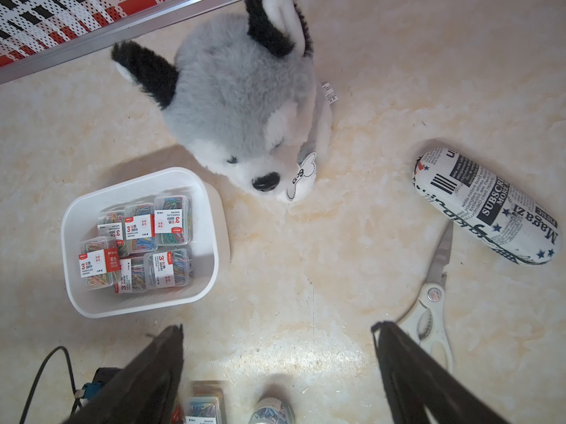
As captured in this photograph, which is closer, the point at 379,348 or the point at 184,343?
the point at 379,348

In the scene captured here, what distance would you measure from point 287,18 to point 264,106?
0.045 m

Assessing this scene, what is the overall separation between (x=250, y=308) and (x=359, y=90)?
0.330 meters

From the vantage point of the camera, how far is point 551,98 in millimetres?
284

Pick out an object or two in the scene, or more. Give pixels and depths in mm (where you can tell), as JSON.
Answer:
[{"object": "white storage box", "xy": [141, 189], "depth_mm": 352}, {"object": "round clear tub", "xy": [272, 411]}]

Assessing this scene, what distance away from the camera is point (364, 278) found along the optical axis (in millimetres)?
321

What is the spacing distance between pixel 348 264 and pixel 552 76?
1.045ft

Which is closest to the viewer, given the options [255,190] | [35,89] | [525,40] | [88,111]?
[255,190]

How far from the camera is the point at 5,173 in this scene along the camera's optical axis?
1.524 ft

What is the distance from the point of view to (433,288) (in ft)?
0.976

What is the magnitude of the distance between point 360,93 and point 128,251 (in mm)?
412

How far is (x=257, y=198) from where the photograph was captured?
1.167ft

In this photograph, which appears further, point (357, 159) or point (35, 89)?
point (35, 89)

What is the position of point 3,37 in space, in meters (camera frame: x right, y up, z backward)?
(-0.546, 0.317, -0.445)

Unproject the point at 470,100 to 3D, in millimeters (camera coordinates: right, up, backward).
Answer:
(235, 130, -301)

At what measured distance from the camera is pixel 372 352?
1.034ft

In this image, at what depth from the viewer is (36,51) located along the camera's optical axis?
482mm

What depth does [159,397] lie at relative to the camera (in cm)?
8.1
